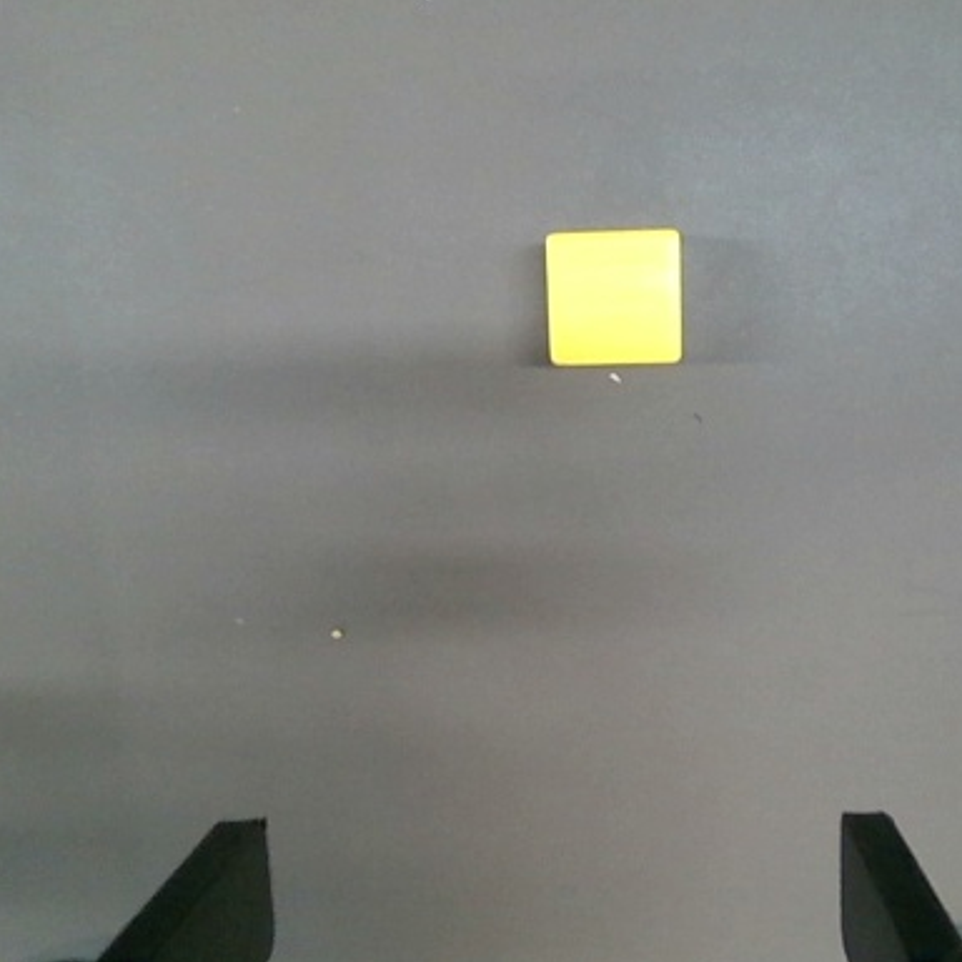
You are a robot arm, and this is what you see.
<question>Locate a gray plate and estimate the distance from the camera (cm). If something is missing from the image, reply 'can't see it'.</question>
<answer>can't see it</answer>
<question>Point to the yellow block, then give the depth in cm. If something is missing from the image, reply 'can't see it'.</question>
<answer>(615, 296), 36.5 cm</answer>
